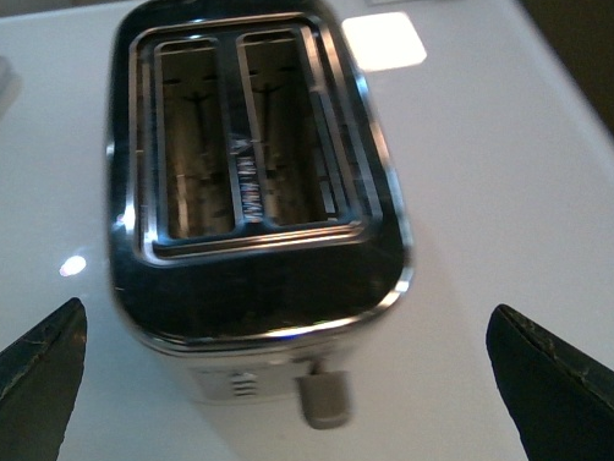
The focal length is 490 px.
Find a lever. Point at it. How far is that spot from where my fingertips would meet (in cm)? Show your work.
Where the fingertips would meet: at (284, 319), depth ~ 10.0 cm
Lever: at (322, 399), depth ~ 24.9 cm
Forward = object depth - fingertip depth = 24.9 - 10.0 = 14.9 cm
Right of the fingertips ~ 3.1 cm
Down from the fingertips ~ 7.5 cm
Distance = sqrt(forward**2 + right**2 + down**2) = sqrt(14.9**2 + 3.1**2 + 7.5**2) = 17.0 cm
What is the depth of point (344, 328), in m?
0.222
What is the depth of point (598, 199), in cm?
47.5
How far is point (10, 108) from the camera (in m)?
0.544
